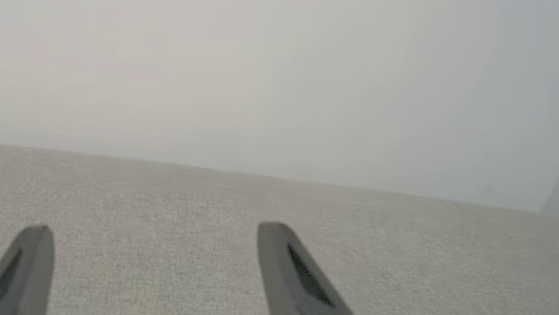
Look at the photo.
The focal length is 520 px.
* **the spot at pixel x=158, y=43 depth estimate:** 632 mm
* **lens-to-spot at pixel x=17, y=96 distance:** 617 mm
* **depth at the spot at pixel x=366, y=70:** 717 mm
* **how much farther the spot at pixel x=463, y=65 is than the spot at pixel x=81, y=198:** 333 mm
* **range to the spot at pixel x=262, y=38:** 662 mm
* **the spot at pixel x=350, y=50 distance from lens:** 699 mm
